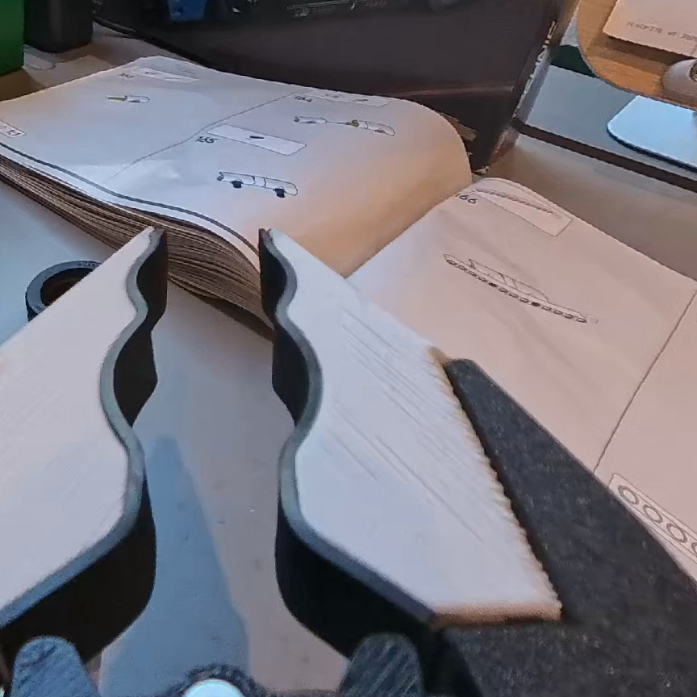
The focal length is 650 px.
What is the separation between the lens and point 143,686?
0.549 feet

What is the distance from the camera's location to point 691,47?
0.41 meters

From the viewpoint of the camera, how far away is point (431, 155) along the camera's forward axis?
0.36m

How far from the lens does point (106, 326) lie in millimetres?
97

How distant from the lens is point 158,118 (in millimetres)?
354

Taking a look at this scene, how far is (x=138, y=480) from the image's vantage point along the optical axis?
7.5 centimetres

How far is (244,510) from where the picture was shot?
21.2 centimetres
